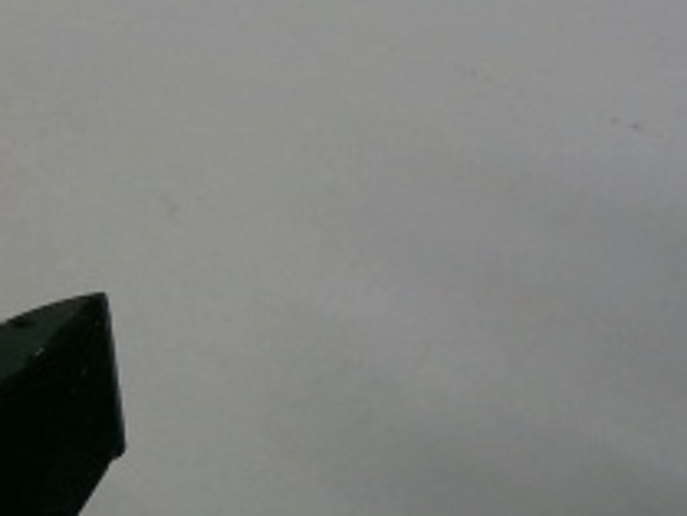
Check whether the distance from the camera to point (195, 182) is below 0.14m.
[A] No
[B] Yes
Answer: A
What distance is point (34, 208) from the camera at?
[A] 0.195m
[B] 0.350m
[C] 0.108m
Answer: A
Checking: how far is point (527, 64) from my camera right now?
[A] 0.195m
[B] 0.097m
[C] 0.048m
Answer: A
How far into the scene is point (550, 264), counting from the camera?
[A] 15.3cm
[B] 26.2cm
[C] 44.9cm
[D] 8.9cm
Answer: A
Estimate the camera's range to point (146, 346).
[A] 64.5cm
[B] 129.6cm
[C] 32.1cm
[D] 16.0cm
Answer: D
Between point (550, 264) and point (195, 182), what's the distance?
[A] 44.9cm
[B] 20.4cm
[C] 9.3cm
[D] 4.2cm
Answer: C
